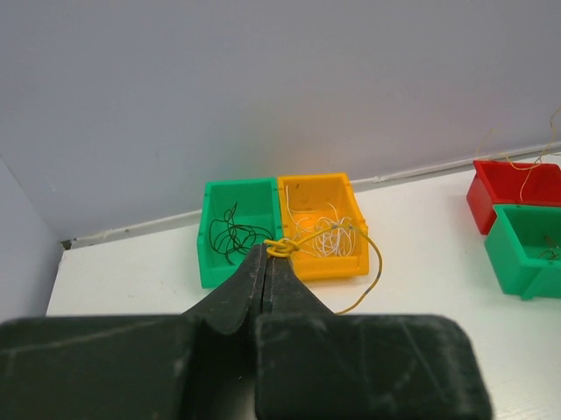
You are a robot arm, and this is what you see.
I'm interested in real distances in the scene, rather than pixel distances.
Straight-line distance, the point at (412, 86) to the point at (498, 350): 43.6 centimetres.
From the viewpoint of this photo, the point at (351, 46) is 52.9 centimetres away.
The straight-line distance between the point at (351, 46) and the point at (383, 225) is 29.6 centimetres.
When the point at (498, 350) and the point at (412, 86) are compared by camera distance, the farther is the point at (412, 86).
